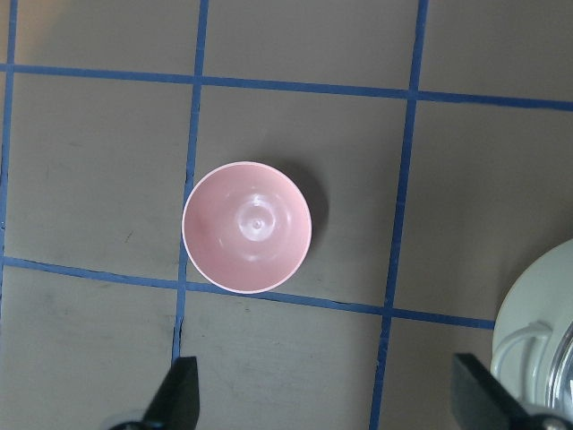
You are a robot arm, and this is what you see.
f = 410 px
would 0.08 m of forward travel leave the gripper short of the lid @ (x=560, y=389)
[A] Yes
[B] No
A
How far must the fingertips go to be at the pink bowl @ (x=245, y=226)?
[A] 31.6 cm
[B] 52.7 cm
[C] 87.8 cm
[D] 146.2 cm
A
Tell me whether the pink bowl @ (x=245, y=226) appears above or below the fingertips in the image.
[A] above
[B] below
A
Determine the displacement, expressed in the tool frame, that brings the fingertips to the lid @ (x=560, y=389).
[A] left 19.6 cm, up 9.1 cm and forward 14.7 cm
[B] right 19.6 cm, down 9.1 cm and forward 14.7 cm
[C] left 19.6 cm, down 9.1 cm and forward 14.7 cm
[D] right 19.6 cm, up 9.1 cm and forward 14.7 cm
B
